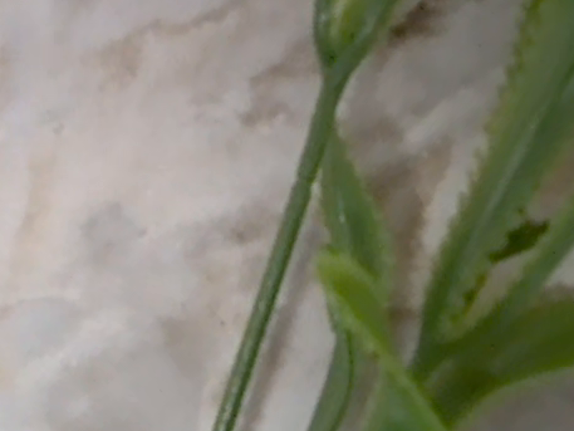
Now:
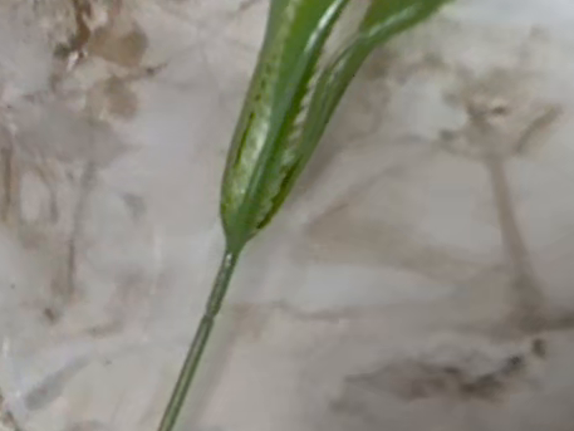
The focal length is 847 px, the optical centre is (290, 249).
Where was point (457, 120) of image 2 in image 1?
out of view
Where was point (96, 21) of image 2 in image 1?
out of view
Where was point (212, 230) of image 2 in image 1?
out of view
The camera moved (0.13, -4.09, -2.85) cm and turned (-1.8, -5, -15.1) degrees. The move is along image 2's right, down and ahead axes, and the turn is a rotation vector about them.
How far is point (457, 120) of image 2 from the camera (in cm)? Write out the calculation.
Match in image 1: out of view, so can't triangulate
Depth by eye ≈ 12.9 cm
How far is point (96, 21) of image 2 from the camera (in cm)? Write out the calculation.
Match in image 1: out of view, so can't triangulate
Depth by eye ≈ 15.3 cm
